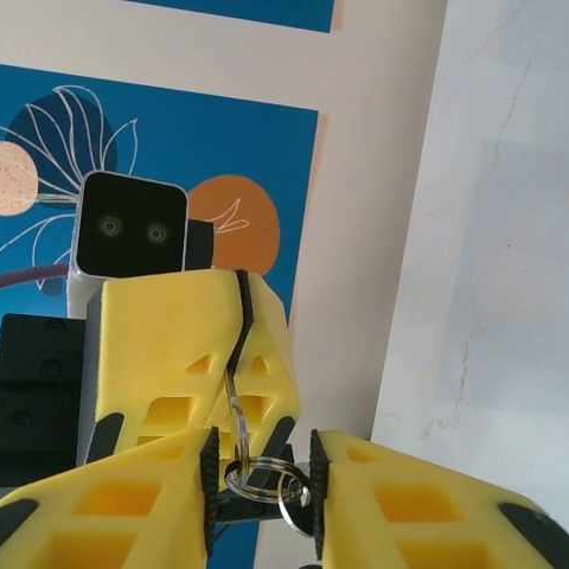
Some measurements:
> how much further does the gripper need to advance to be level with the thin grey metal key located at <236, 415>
0.4 inches forward.
